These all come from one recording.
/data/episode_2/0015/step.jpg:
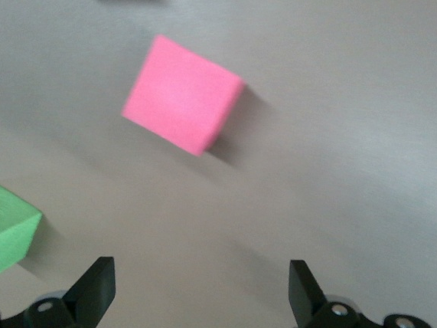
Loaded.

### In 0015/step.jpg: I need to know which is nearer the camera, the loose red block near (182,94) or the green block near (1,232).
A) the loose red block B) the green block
A

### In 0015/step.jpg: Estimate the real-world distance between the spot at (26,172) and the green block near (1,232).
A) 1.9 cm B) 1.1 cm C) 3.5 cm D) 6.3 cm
D

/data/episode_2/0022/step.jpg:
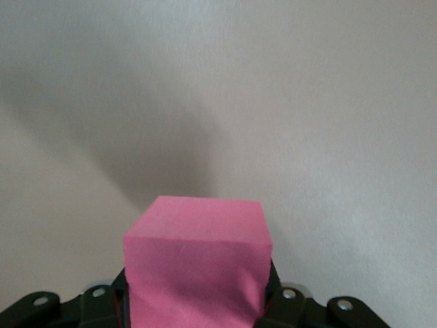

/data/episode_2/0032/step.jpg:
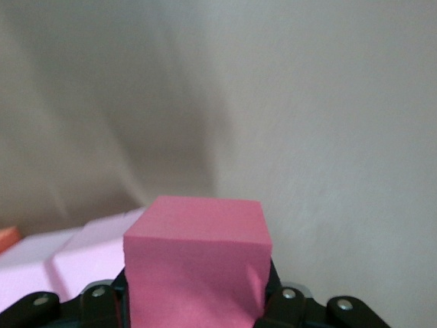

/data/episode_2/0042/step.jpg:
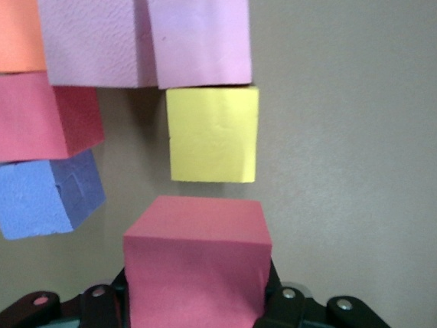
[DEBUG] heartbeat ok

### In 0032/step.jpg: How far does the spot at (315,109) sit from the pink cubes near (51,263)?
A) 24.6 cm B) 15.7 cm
A

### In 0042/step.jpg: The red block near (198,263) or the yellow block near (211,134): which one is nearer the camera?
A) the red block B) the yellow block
A

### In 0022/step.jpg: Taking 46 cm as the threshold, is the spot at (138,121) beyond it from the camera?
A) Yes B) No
B

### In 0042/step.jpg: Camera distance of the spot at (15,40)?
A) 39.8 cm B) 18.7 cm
B

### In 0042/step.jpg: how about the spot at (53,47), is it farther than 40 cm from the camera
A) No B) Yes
A

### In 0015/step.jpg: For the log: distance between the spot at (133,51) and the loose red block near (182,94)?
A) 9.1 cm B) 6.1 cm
A

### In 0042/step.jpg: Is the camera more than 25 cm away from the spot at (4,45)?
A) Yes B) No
B

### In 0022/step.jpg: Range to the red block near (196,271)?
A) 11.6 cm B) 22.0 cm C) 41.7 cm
A

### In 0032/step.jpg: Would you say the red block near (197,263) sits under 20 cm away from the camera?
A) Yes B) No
A

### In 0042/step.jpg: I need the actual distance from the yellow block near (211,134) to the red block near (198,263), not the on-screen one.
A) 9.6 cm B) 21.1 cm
A

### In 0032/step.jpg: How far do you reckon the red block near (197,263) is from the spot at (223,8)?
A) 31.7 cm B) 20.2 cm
B

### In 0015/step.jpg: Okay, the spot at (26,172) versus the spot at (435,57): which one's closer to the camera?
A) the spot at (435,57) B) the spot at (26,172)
A

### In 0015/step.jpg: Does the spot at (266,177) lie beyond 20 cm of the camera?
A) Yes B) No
A

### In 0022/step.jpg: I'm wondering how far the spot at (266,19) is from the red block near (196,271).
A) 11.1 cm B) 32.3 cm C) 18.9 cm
C

